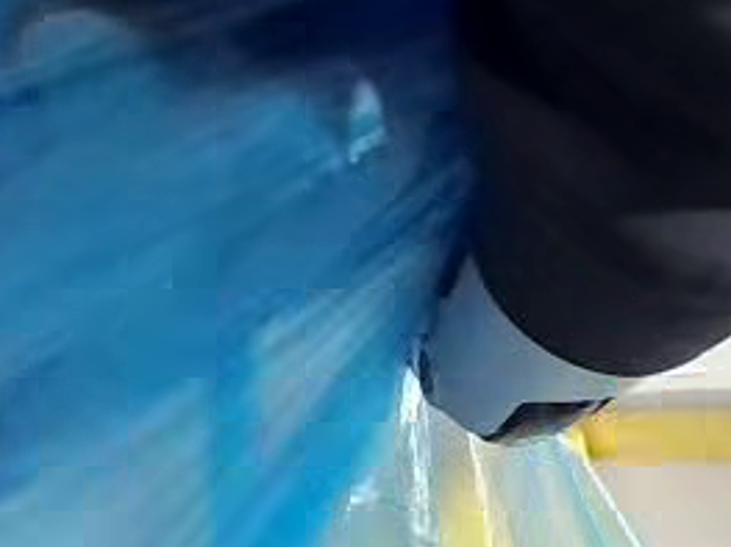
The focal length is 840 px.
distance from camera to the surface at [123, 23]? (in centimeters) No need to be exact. Approximately 12 cm.
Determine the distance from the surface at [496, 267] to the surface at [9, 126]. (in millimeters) I get 70 mm.
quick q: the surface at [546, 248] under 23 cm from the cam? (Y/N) Y
